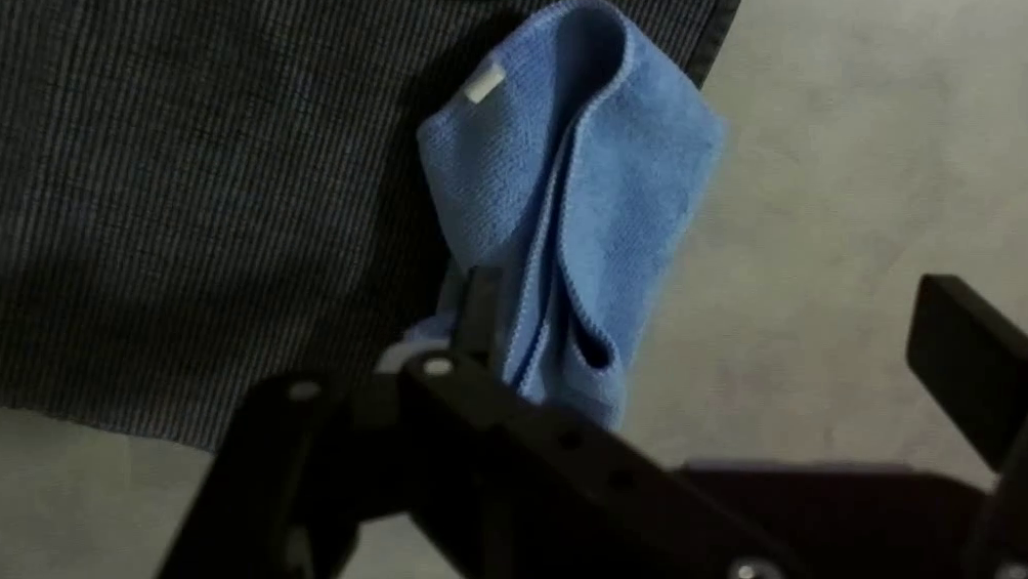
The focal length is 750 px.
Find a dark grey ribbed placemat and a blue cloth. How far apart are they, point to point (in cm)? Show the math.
Dark grey ribbed placemat: at (181, 244), depth ≈ 26.7 cm
Blue cloth: at (568, 162), depth ≈ 24.7 cm
Difference in the image plane ≈ 14.0 cm
Depth difference = 26.7 − 24.7 = 2.0 cm
Distance = √(difference in the image plane² + depth difference²) = √(14.0² + 2.0²) = 14.1 cm
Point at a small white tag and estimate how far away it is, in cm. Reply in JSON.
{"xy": [490, 78], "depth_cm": 23.9}
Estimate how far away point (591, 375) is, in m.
0.247
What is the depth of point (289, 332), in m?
0.284
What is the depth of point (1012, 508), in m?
0.078
